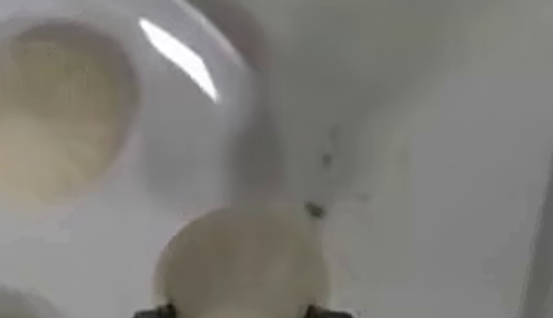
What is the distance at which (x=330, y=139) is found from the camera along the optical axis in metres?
0.360

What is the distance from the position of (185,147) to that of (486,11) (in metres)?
0.206

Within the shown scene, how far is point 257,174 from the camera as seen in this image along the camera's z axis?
1.104 feet

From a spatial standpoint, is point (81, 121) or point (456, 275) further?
point (456, 275)

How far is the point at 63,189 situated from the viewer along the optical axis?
0.307 metres

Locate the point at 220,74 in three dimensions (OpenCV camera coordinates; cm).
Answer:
(-3.0, -4.5, 32.2)

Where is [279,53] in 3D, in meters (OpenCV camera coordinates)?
(0.000, -0.059, 0.350)

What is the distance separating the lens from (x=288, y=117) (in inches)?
13.86

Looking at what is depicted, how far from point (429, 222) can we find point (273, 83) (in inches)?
5.08

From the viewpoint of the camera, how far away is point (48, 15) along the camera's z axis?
0.300 m

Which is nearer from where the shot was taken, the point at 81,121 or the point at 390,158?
the point at 81,121

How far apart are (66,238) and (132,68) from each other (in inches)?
3.78

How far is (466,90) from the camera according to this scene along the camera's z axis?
0.388 m

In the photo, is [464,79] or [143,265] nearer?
[143,265]

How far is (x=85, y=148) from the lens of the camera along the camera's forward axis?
1.015 feet

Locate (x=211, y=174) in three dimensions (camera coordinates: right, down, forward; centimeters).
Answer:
(-3.6, 0.9, 32.9)

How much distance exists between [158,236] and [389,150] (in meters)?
0.147

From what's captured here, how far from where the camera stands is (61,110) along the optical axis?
30.5cm

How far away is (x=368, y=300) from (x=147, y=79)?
0.184 meters

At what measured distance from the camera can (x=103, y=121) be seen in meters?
0.312

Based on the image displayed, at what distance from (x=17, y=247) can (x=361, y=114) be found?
20.8cm
